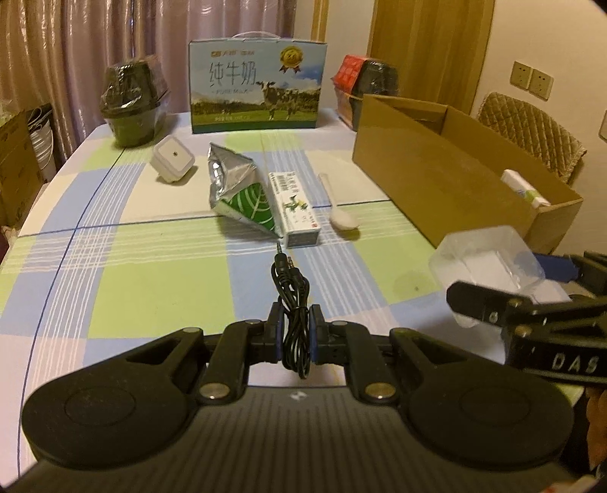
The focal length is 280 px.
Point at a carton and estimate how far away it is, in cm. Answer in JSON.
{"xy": [298, 209], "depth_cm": 32.9}
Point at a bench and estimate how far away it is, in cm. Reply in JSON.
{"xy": [152, 273], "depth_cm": 26.8}
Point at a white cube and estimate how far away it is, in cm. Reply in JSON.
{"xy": [173, 159], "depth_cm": 37.8}
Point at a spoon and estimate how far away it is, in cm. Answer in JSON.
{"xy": [343, 220], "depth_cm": 34.6}
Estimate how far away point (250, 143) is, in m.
0.516
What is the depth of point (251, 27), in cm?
111.3
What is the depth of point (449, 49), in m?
0.680
